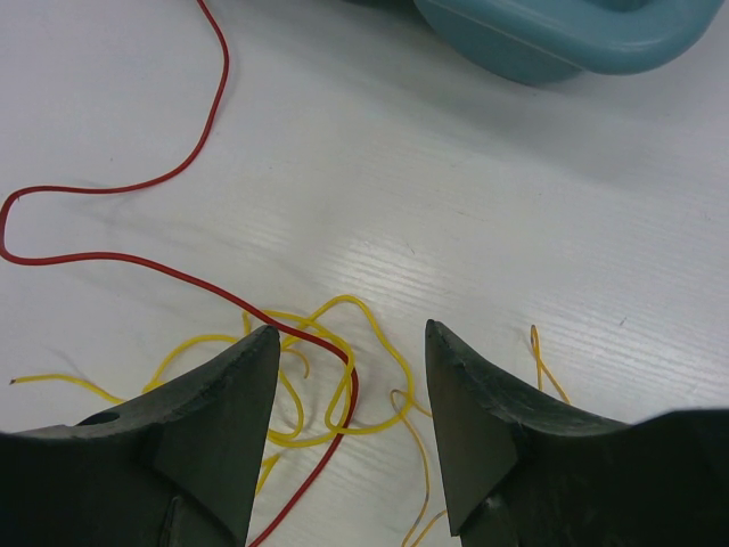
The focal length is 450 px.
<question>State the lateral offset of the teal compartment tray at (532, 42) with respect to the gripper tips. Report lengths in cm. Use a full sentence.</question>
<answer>The lateral move that lines the hand up with the teal compartment tray at (532, 42) is 6.8 cm to the right.</answer>
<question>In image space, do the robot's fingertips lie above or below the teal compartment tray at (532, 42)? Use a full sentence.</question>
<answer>In the frame, the robot's fingertips are below the teal compartment tray at (532, 42).</answer>
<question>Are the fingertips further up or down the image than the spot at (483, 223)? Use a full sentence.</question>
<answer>The fingertips are further down in the image.</answer>
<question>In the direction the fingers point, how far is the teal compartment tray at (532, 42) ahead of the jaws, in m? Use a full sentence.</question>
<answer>Measured along the approach axis, the fingertips are short of the teal compartment tray at (532, 42) by 0.093 m.</answer>
